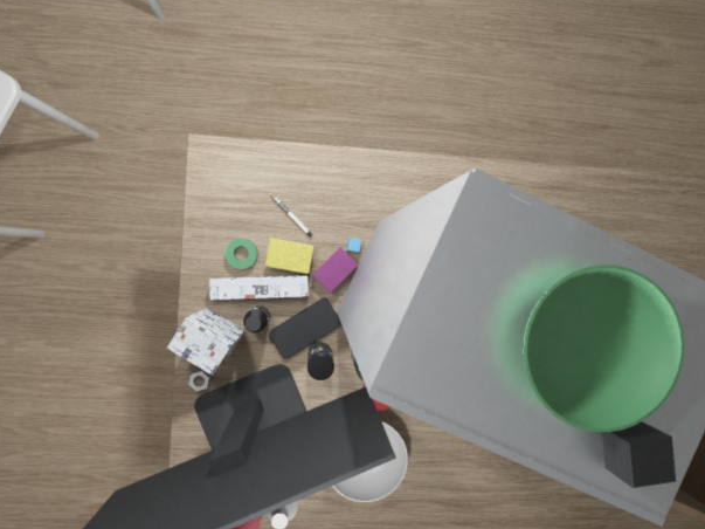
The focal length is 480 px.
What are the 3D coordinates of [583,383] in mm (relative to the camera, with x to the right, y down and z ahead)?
(214, 110, 440)

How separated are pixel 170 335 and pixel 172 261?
256 mm

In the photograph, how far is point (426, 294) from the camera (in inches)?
16.96

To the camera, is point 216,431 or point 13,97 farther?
point 13,97

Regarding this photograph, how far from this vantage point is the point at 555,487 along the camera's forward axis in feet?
3.60

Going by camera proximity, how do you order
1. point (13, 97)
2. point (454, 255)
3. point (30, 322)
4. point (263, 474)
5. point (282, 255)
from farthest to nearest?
point (30, 322) → point (13, 97) → point (282, 255) → point (263, 474) → point (454, 255)

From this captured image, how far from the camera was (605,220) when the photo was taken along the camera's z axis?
1.10 m

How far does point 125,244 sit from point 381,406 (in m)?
1.11

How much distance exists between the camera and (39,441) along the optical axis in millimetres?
1615

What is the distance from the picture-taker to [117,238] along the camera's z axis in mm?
1624

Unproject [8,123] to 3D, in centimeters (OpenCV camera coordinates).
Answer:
(-115.2, -47.2, 159.0)

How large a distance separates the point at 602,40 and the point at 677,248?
102.0 cm

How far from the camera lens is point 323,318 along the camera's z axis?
104.0cm

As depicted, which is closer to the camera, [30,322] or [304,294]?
[304,294]

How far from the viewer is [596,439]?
0.45 m

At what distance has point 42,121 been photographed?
1.60 metres

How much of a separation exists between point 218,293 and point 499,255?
0.70 meters
